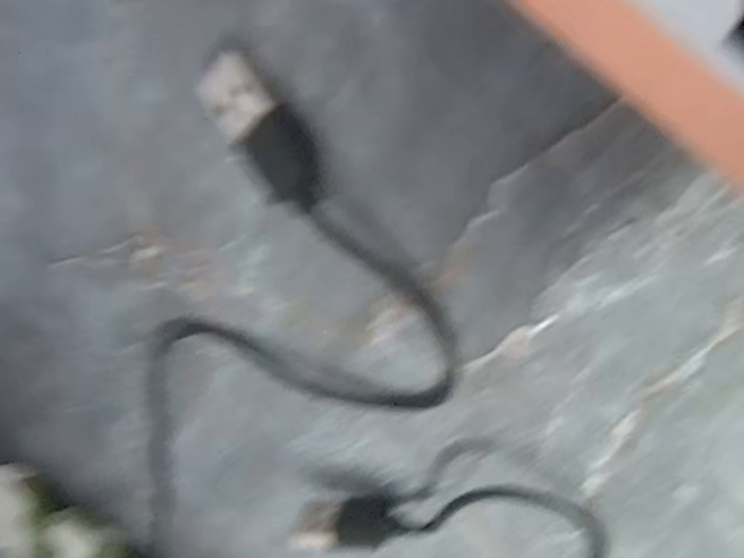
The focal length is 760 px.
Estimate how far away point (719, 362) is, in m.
0.13
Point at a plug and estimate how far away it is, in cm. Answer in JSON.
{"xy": [254, 121], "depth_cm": 14.6}
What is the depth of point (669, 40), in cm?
7.8
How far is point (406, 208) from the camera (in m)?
0.14
